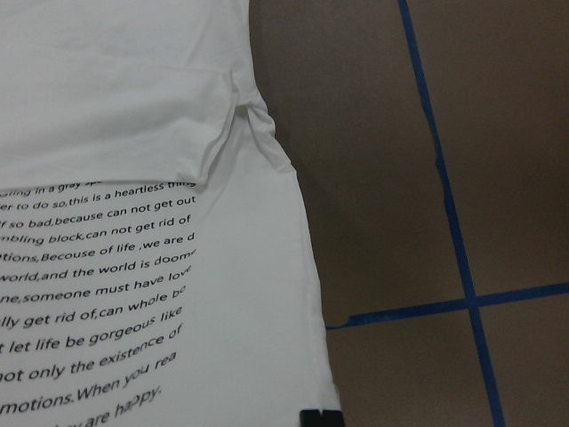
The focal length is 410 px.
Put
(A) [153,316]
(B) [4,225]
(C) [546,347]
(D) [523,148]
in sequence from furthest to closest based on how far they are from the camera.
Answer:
(D) [523,148], (C) [546,347], (B) [4,225], (A) [153,316]

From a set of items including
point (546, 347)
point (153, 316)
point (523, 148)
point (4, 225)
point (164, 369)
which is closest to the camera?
point (164, 369)

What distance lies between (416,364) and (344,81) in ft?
0.959

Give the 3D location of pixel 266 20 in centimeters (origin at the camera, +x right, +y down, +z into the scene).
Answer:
(-2.2, -21.6, 46.1)

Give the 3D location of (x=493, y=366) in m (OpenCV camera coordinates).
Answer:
(0.188, 0.140, 0.370)

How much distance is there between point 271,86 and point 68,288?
27.7cm

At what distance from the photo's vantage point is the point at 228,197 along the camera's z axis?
35.6cm

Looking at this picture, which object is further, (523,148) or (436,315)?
(523,148)

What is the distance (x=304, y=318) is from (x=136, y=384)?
131mm

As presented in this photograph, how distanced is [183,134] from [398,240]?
227 millimetres

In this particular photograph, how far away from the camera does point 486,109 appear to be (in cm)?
43.0

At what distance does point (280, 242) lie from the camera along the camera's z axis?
0.318 meters

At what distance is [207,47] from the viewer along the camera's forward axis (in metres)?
0.399

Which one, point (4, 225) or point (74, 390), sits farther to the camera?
point (4, 225)

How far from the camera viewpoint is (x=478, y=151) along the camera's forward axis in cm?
41.8

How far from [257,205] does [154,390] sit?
0.516 ft

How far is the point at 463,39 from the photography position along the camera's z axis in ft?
1.470

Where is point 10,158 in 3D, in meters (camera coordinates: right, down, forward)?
(-0.242, -0.047, 0.361)

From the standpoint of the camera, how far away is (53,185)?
14.03 inches

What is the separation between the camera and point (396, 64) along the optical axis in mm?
444

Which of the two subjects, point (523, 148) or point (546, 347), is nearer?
point (546, 347)

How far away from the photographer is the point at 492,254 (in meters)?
0.392

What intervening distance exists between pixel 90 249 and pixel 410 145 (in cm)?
31.7
